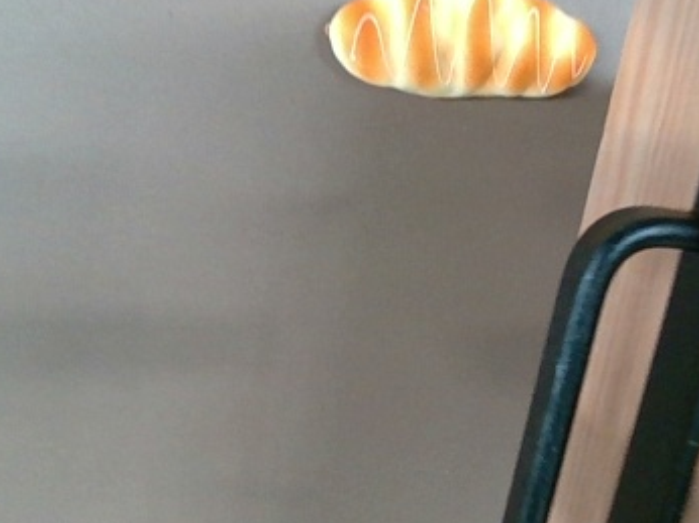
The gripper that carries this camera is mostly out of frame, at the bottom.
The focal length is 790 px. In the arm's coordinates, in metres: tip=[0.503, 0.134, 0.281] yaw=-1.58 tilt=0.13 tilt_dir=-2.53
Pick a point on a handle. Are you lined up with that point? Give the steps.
Handle: at (556, 406)
Where the gripper would land: (335, 216)
Offset right in the image ≈ 0.048 m
Offset up in the image ≈ 0.015 m (measured in the arm's xy plane; from this camera angle, the point appears below the landing spot)
Image right, in the arm's axes = (cos(yaw), sin(yaw)) = (cos(-1.58), sin(-1.58)) = (-0.009, -1.000)
Image up, in the arm's axes = (-sin(yaw), cos(yaw)) = (1.000, -0.009)
Move = offset right × image right + offset up × image up = 0.048 × (-0.009, -1.000) + 0.015 × (1.000, -0.009) = (0.015, -0.048) m
Goal = tip + move = (0.503, 0.134) + (0.015, -0.048) = (0.518, 0.086) m
Length of the move = √(0.015² + (-0.048)²) = 0.050 m
Lined up (within 0.02 m)? 0.050 ≥ 0.02, so no
